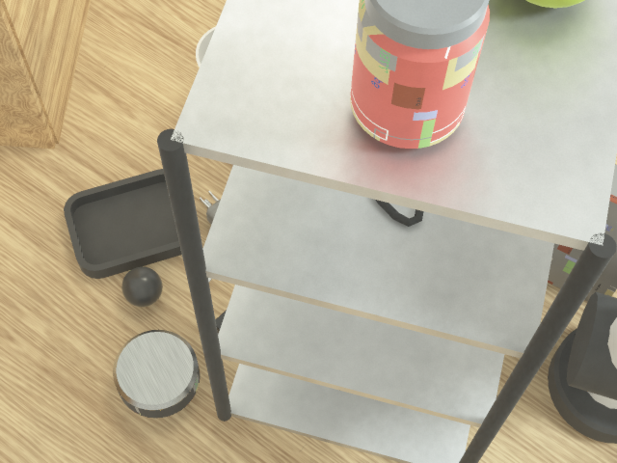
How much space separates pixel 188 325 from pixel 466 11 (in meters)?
0.650

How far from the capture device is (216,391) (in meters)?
0.919

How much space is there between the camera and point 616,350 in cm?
88.3

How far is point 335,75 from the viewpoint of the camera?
57.6 centimetres

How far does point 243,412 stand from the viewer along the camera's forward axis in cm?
99.7

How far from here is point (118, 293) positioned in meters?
1.067

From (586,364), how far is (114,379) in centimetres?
45.7

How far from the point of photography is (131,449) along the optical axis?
0.989 metres

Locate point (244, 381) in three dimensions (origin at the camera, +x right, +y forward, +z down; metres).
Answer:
(-0.065, 1.013, 0.153)

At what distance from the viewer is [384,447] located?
3.226 feet

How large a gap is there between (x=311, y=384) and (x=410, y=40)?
0.598m

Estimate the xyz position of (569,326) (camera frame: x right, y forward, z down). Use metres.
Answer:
(0.278, 1.057, 0.101)

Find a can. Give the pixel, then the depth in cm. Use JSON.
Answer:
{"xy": [156, 373], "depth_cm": 98.9}

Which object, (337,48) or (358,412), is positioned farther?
(358,412)

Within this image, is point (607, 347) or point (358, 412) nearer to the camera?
point (607, 347)

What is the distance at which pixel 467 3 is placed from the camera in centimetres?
47.0

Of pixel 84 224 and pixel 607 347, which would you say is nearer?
pixel 607 347

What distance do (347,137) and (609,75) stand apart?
160mm

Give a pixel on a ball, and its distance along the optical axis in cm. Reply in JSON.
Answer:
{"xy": [142, 286], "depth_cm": 102.6}
